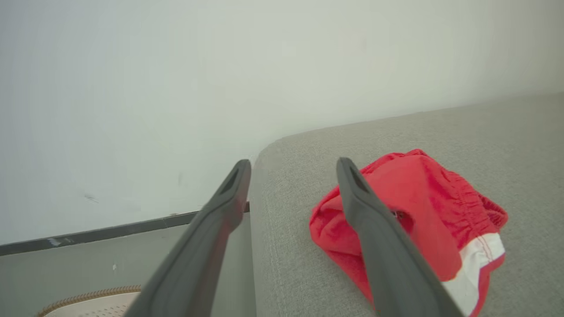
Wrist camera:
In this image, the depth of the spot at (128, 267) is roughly 59 cm.
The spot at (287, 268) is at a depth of 23 cm.
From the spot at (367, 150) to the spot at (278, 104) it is 25 cm.
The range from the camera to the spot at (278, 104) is 52 cm.
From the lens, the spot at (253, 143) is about 57 cm away.
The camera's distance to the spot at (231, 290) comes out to 53 cm.
